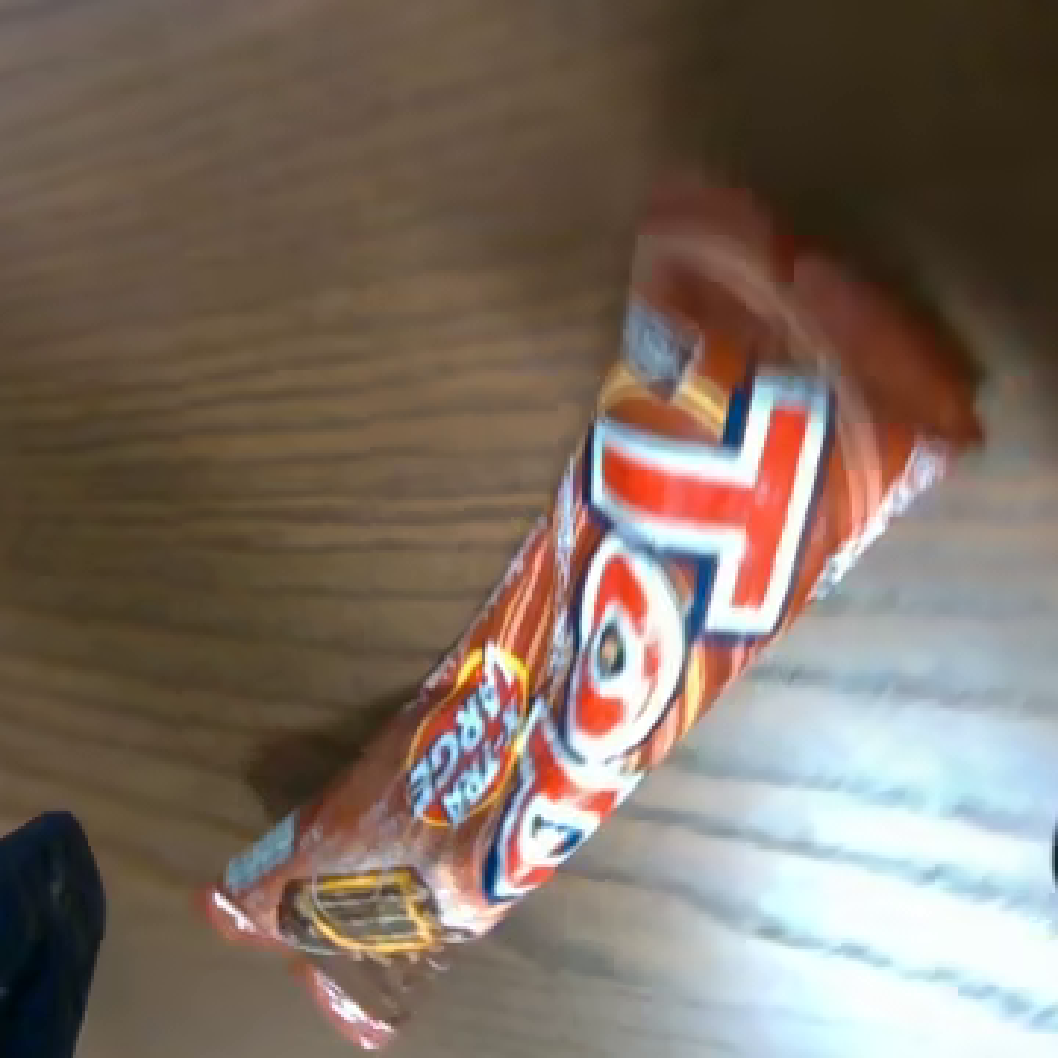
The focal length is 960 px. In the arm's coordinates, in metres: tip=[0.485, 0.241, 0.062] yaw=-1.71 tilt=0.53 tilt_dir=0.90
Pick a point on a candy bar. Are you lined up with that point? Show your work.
Candy bar: pixel (618, 677)
Where the gripper would land: (682, 739)
Gap right in the image ≈ -0.009 m
Gap up in the image ≈ 0.008 m
Image right, in the arm's axes = (cos(yaw), sin(yaw)) = (cos(-1.71), sin(-1.71)) = (-0.139, -0.990)
Image up, in the arm's axes = (-sin(yaw), cos(yaw)) = (0.990, -0.139)
Move = gap right × image right + gap up × image up = -0.009 × (-0.139, -0.990) + 0.008 × (0.990, -0.139) = (0.009, 0.008) m
Goal = tip + move = (0.485, 0.241) + (0.009, 0.008) = (0.494, 0.249) m
Length of the move = √(0.009² + 0.008²) = 0.012 m
Lined up (within 0.02 m)? 0.012 < 0.02, so yes
